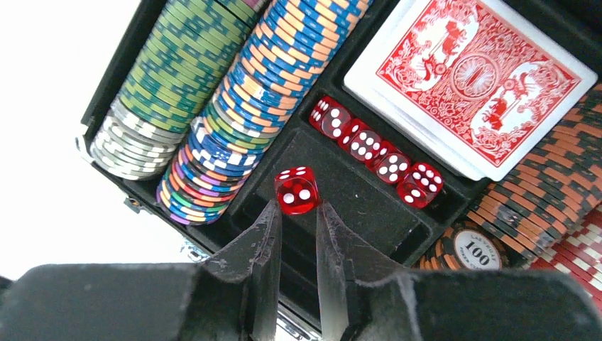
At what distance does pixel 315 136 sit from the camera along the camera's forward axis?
0.550 ft

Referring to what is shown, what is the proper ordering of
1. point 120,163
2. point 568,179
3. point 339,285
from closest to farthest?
point 339,285 → point 568,179 → point 120,163

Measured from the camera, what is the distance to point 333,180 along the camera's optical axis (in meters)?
0.187

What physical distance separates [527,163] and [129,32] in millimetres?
211

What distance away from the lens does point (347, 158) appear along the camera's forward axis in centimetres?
17.2

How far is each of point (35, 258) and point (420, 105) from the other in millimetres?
300

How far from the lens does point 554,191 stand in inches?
5.35

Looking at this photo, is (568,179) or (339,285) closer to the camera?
(339,285)

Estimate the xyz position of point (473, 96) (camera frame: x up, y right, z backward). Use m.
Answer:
(0.035, 0.081, -0.146)

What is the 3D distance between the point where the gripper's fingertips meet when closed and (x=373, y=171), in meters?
0.044

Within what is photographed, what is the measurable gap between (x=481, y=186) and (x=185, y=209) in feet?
0.511

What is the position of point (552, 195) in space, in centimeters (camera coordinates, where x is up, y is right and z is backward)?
(-1.1, 11.2, -13.6)

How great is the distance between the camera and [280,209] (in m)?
0.125

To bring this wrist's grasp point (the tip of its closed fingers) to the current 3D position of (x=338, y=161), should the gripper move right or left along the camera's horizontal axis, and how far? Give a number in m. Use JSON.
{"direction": "right", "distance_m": 0.023}

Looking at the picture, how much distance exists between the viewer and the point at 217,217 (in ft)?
0.580

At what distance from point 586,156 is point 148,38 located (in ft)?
0.689

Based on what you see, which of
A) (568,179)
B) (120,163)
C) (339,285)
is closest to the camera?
(339,285)

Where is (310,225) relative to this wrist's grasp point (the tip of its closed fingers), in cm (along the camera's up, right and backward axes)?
(-1.8, 0.6, -4.6)

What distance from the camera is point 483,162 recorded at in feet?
0.498

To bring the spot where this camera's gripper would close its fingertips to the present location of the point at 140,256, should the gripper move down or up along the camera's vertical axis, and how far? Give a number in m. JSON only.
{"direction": "down", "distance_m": 0.047}

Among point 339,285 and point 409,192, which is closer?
point 339,285

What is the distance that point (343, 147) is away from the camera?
16.4 cm

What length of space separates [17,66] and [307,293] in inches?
9.70

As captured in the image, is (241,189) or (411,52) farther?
(241,189)

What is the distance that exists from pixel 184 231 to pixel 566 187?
0.628ft

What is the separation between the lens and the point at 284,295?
0.168m

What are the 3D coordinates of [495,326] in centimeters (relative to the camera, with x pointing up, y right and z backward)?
(-1.5, 1.9, -3.0)
